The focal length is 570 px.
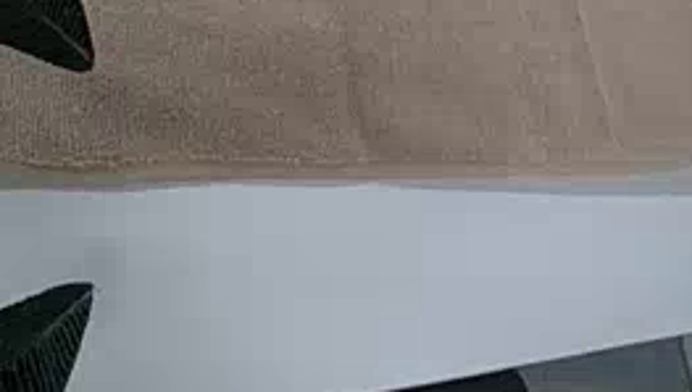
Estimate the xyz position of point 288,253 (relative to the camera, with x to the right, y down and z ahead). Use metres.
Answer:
(-0.029, 0.028, 0.279)

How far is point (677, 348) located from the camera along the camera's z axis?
1.591 metres

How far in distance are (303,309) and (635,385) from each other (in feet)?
4.798

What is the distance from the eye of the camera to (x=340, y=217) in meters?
0.298

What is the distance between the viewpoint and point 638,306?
377 millimetres

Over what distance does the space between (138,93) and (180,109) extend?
0.82 inches

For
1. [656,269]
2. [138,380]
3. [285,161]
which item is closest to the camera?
[138,380]

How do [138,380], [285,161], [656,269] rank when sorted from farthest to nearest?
[656,269] > [285,161] > [138,380]

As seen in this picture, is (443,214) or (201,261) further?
(443,214)

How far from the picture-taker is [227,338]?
0.255 metres

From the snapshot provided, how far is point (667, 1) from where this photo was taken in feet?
1.617

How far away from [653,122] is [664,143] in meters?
0.017

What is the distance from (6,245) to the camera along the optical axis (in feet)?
0.742

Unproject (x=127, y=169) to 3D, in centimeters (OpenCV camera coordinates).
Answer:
(-9.9, -1.2, 25.1)

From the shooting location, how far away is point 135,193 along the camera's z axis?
253mm

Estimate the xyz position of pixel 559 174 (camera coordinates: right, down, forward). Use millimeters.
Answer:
(136, -14, 378)

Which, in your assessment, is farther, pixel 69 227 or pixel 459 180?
pixel 459 180

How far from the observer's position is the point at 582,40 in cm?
42.7

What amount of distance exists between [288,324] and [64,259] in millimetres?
104

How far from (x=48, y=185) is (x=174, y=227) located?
57mm

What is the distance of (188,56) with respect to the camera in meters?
0.278

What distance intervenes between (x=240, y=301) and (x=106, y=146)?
0.308 ft

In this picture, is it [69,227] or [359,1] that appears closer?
[69,227]
